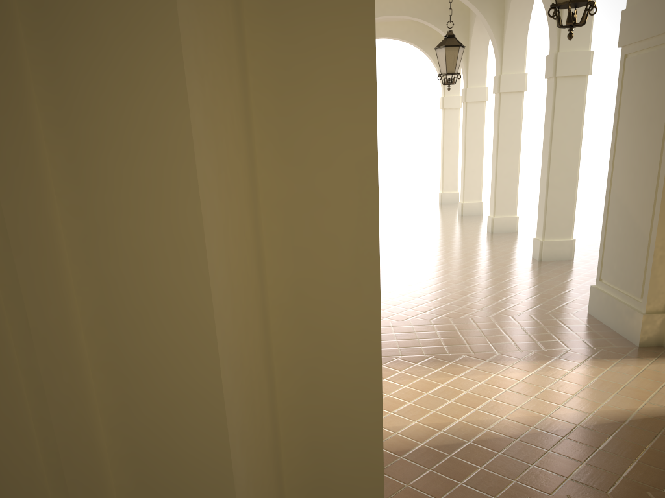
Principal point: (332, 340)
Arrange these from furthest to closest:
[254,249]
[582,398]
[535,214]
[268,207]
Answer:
1. [535,214]
2. [582,398]
3. [268,207]
4. [254,249]

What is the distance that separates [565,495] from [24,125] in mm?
4290

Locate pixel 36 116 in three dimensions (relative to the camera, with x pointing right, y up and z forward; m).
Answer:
(-0.59, 0.44, 1.13)

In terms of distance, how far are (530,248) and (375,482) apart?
1199 centimetres

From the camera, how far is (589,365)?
21.8 feet

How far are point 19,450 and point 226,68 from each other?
43.9 inches

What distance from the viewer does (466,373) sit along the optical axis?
6562 mm

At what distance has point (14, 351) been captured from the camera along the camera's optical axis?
108cm

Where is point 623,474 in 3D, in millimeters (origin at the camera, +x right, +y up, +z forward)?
(2313, -1077, 4517)

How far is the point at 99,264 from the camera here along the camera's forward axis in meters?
1.24

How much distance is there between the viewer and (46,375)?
1.12m

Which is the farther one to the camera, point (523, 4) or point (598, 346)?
point (523, 4)

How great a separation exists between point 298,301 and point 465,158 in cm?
1794

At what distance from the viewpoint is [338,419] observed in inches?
97.5

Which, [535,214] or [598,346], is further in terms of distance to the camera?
[535,214]

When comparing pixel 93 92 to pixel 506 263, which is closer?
pixel 93 92

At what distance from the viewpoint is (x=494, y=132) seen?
15.1 meters

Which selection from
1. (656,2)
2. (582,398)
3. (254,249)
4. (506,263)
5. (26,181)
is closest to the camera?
(26,181)

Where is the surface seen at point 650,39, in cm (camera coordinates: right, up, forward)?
(371, 351, 664)

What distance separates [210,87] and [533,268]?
1098 centimetres

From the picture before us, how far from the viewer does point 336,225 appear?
220 centimetres

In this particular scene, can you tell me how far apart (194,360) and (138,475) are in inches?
13.8

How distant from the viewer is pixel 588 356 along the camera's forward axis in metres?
6.87
